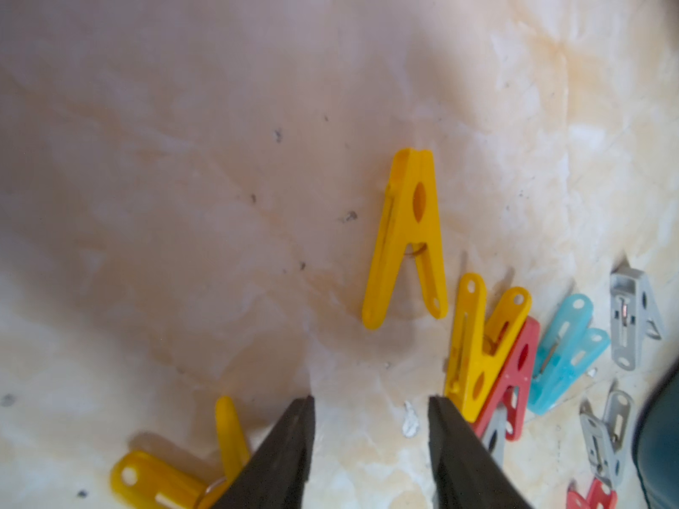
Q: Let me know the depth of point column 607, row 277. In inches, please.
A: 5 in
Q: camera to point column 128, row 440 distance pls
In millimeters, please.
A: 88 mm
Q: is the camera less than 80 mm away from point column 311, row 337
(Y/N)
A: N
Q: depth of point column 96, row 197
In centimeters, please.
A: 8 cm
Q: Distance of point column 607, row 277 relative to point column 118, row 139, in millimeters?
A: 211 mm
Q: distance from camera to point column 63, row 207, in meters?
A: 0.07 m
